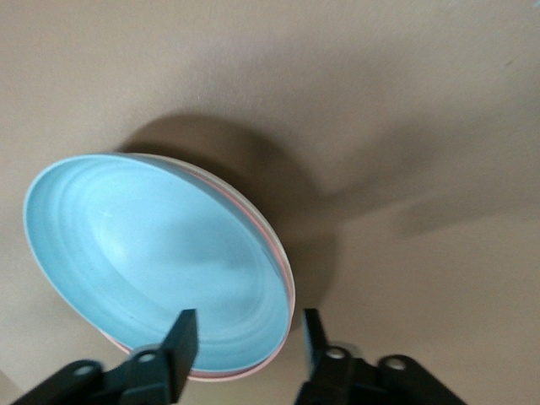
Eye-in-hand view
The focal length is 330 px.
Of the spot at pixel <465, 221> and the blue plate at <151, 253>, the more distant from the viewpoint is the blue plate at <151, 253>.
